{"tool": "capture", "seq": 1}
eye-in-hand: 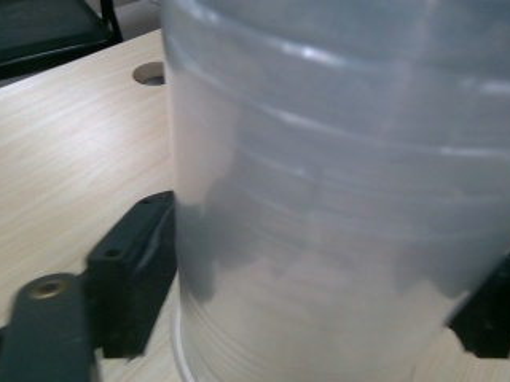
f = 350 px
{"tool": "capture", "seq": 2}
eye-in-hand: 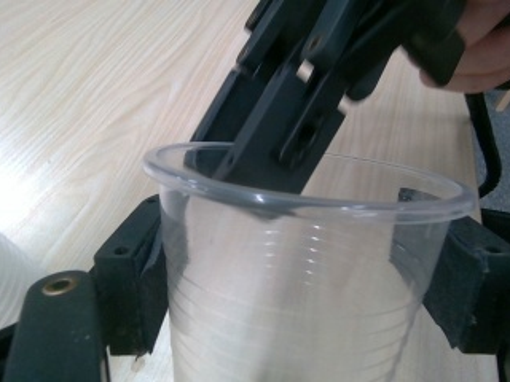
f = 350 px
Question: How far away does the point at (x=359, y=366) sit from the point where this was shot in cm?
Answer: 6.9 cm

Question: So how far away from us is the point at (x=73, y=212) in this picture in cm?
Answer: 21.5 cm

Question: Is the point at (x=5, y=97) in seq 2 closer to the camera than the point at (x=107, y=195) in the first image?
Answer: no

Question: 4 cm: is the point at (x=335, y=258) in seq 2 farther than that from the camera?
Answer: yes

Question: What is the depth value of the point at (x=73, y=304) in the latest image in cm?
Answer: 6.0 cm

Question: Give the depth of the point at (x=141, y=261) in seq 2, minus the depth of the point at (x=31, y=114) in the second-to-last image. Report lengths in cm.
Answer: -24.0 cm

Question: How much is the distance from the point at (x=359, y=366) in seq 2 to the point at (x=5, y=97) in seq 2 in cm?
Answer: 35.0 cm

